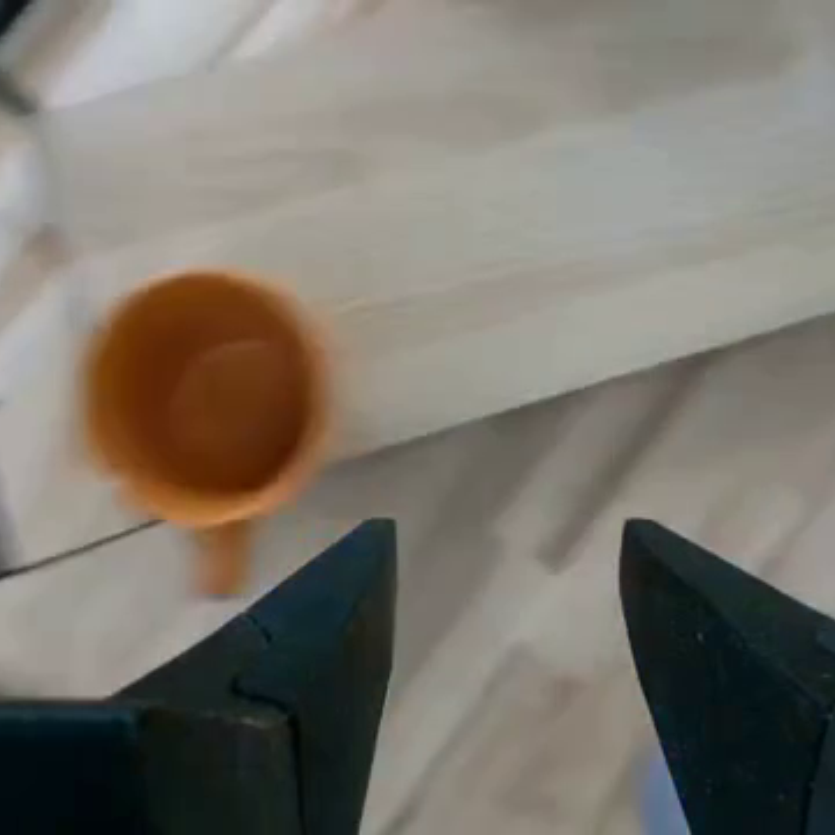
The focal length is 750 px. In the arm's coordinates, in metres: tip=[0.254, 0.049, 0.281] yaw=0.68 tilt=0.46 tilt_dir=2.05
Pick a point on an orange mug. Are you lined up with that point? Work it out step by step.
Orange mug: at (205, 369)
Spot straight below the gripper: (419, 513)
Error right in the image ≈ -0.100 m
Error up in the image ≈ 0.067 m
Image right, in the arm's axes = (cos(yaw), sin(yaw)) = (cos(0.68), sin(0.68)) = (0.778, 0.629)
Image up, in the arm's axes = (-sin(yaw), cos(yaw)) = (-0.629, 0.778)
Move = error right × image right + error up × image up = -0.100 × (0.778, 0.629) + 0.067 × (-0.629, 0.778) = (-0.120, -0.011) m
Target = tip + move = (0.254, 0.049) + (-0.120, -0.011) = (0.134, 0.038) m
Distance to move = √((-0.120)² + (-0.011)²) = 0.121 m
Lined up (within 0.02 m)? 0.121 ≥ 0.02, so no
